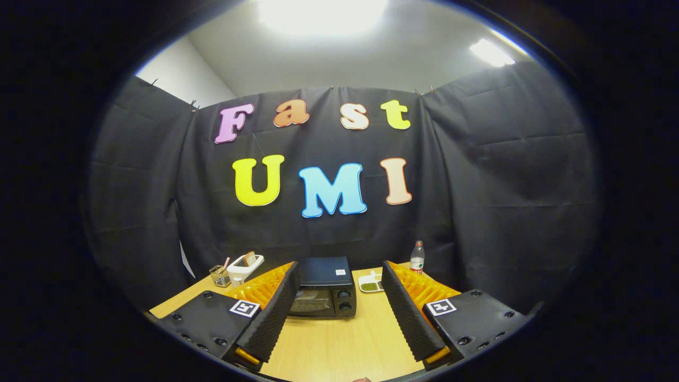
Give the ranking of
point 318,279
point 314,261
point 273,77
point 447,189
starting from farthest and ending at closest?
point 273,77 > point 447,189 > point 314,261 > point 318,279

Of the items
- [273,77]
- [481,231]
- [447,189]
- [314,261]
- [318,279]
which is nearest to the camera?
[318,279]

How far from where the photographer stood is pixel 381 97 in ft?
3.778

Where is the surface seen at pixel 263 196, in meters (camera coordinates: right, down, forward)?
(-0.456, -0.012, 0.912)

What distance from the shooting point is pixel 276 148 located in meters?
0.976

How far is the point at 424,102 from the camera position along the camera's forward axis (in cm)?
112.1

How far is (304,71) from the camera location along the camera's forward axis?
75.82 inches

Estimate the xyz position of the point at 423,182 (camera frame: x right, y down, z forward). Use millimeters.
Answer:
(507, -115, 1036)

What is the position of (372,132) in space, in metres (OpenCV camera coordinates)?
(0.190, -0.499, 1.073)

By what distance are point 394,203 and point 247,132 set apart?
3.589 ft

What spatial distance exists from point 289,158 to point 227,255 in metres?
0.785

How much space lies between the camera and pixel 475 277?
0.657 meters

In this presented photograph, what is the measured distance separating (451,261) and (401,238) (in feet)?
1.278

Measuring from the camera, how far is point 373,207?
3.252 feet

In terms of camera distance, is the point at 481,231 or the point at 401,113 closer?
the point at 481,231

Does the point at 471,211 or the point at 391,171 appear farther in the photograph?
the point at 391,171

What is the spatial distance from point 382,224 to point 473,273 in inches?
26.20

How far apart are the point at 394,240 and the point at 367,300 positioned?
52.4cm

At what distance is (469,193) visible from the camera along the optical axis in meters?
0.805

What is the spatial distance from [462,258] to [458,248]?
83mm

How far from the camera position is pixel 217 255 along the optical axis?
0.817m

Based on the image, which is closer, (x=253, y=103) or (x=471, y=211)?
(x=471, y=211)

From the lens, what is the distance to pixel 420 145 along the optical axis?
1.092 meters
